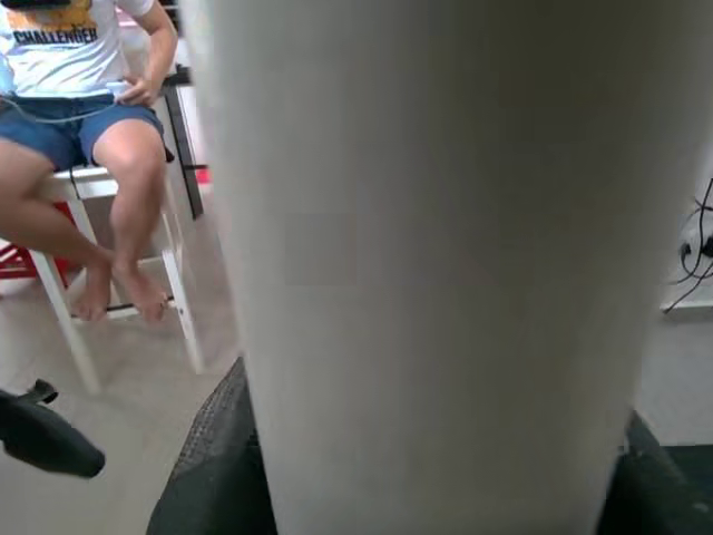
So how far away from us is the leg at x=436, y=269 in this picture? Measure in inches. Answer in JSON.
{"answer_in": 1.9}
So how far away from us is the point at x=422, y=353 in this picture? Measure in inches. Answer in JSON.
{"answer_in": 2.0}
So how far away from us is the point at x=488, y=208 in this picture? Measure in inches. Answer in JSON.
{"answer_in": 1.8}
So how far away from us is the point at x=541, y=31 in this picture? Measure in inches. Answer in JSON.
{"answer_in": 1.6}
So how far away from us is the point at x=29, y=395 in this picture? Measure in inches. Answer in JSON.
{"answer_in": 9.9}
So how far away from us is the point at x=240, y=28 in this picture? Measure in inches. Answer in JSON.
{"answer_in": 1.7}
